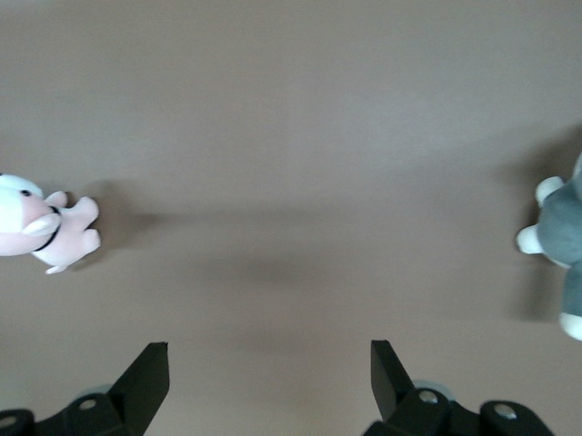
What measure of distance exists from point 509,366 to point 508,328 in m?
0.063

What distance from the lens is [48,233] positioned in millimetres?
502

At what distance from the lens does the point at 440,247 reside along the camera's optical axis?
20.85 inches

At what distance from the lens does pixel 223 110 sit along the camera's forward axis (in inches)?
21.48

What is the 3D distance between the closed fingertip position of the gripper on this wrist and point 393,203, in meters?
0.409

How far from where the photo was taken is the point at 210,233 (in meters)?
0.580

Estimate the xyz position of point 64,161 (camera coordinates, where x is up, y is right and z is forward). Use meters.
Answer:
(0.100, -0.393, 0.599)

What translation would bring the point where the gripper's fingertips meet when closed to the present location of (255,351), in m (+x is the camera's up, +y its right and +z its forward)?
(-0.167, -0.053, 0.437)

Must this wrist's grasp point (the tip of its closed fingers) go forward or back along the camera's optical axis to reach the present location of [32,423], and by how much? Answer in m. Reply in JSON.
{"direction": "back", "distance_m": 0.064}

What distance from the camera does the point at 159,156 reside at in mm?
572

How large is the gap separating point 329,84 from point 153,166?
31.0 cm

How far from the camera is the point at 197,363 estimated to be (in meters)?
0.620

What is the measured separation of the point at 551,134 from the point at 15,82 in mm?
842

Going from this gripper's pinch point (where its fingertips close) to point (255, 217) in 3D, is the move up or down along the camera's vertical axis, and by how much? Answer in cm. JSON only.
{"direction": "up", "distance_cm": 6.3}

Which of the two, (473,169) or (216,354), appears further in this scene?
(216,354)

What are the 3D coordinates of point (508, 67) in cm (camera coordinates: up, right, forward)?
(20.9, 29.6, 47.9)

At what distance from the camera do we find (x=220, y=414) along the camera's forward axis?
0.630 metres

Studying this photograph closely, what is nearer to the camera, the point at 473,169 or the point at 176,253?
the point at 473,169

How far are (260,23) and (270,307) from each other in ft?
1.454

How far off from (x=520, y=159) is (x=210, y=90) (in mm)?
468

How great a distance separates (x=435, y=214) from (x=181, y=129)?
415mm

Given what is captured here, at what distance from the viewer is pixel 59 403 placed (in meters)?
0.678

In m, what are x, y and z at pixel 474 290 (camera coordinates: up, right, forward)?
(-0.108, 0.275, 0.532)

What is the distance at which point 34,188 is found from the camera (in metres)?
0.501

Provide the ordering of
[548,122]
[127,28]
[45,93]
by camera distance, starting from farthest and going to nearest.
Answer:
[45,93] > [127,28] > [548,122]

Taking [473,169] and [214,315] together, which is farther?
[214,315]

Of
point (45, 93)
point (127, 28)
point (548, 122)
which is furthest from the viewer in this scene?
point (45, 93)
